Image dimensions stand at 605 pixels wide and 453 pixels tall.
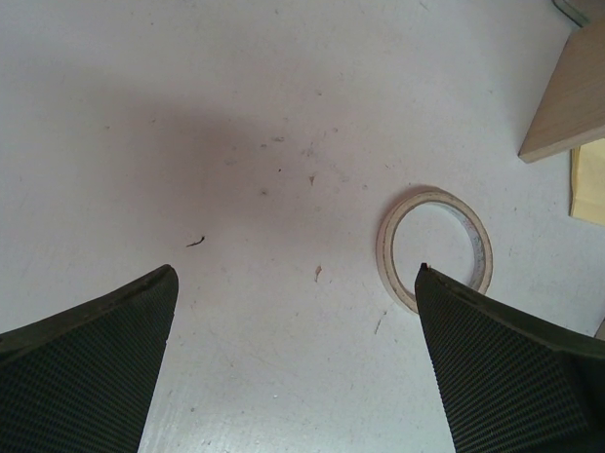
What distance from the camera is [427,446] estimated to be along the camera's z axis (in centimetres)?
26.0

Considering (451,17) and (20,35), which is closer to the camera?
(20,35)

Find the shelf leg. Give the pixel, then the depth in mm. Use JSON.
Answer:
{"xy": [573, 94], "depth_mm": 303}

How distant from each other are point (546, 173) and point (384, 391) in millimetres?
231

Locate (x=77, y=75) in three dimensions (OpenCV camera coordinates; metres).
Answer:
(-0.134, -0.090, 0.226)

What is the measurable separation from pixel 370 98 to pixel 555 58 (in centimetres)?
20.2

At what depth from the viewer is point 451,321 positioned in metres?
0.116

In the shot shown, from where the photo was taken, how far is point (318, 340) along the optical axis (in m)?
0.247

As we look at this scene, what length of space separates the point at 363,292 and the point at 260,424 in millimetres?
105

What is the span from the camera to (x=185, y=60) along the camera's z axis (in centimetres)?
24.7

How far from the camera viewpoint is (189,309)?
227 millimetres

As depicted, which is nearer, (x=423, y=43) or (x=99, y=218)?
(x=99, y=218)

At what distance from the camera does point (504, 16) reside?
338 millimetres

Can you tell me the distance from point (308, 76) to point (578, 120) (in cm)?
20.2

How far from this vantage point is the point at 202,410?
22.1cm

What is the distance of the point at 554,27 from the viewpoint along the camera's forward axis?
1.165ft

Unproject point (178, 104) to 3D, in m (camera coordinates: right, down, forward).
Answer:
(-0.079, -0.077, 0.241)

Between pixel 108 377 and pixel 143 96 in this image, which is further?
pixel 143 96
